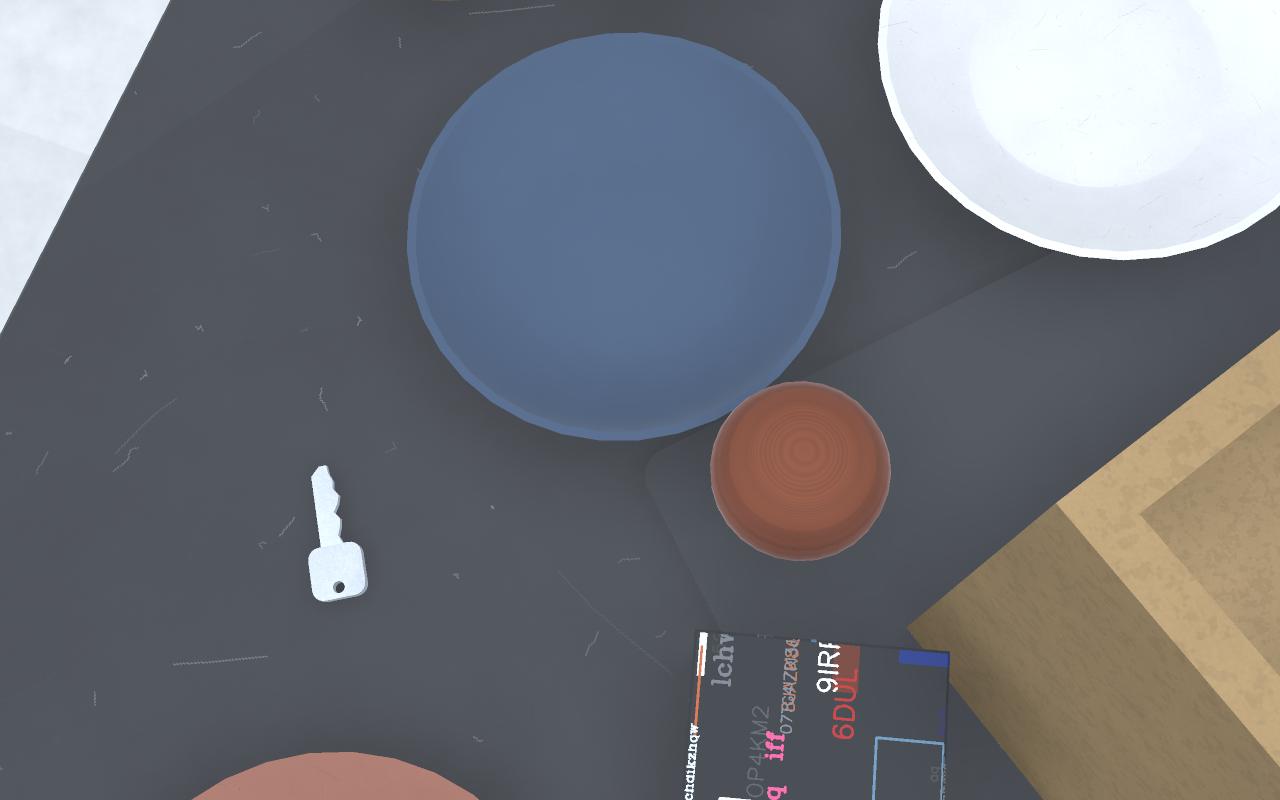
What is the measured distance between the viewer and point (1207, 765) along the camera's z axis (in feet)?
0.910

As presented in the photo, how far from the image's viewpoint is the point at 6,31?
1607 millimetres

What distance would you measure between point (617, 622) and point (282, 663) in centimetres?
11.3

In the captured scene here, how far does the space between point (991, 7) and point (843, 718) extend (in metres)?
0.273

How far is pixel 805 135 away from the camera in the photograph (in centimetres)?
48.6

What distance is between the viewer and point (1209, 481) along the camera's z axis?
0.472 meters

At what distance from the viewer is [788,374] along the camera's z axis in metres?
0.494

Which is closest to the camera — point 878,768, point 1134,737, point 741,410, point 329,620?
point 1134,737

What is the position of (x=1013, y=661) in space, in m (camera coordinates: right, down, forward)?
(0.095, 0.066, 0.365)

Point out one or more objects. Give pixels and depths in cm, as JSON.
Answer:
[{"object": "key", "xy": [333, 550], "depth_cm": 48.4}, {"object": "bowl", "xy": [624, 236], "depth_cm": 50.6}]

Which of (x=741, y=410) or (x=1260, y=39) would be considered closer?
(x=741, y=410)

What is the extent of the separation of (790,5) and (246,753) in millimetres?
326

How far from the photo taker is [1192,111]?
50.4 cm

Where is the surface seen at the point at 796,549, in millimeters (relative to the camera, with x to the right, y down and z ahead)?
(48, 46, 438)

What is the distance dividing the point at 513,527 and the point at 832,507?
11.6cm

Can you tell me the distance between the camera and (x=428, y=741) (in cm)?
47.0

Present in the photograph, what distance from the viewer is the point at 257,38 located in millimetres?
539

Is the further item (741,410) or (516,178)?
(516,178)
